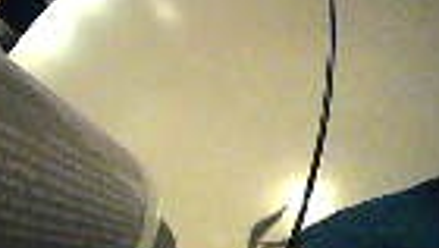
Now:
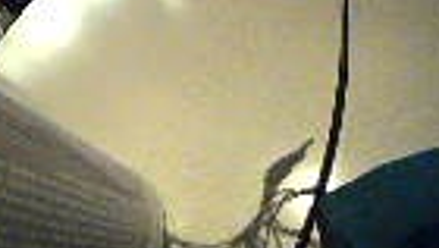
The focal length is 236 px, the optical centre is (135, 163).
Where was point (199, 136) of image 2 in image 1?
[198, 194]
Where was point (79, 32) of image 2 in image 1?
[86, 72]
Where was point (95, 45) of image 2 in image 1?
[103, 90]
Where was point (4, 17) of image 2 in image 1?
[0, 29]
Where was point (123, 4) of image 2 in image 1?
[128, 48]
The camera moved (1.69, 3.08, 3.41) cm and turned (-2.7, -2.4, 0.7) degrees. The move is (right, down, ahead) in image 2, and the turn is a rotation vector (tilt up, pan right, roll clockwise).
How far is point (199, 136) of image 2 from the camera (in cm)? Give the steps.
In image 1: (198, 194)
Lens distortion: small
With the camera's turn undone = (198, 194) rotated by (2.7, 2.4, -0.7) degrees = (209, 182)
Shift in y = 182 - 136 = 46 px
Pixels from centre = 182 - 163 = 19 px
Depth = (focal length · move down - pixels from centre · move ahead) / shift = (236 · 3.08 - 19 · 3.41) / 46 = (726.88 - 64.79) / 46 = 662.09 / 46 = 14.4 cm
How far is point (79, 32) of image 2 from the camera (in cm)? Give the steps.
In image 1: (86, 72)
Lens distortion: too large to triangulate
Depth by eye ≈ 30.3 cm
